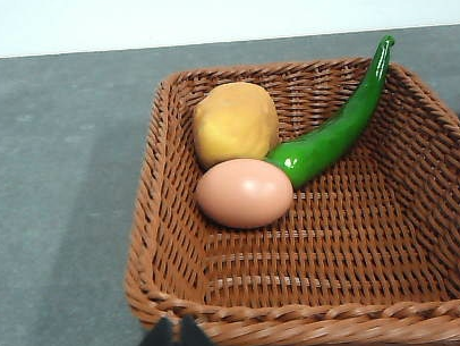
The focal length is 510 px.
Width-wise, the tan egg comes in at 4.3 centimetres.
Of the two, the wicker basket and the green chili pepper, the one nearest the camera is the wicker basket.
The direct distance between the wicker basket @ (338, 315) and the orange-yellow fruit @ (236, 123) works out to 18.0 centimetres.
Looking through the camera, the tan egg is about 30.6 centimetres away.
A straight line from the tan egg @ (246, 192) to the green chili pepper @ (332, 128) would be 10.8 centimetres long.
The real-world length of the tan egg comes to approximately 6.0 centimetres.
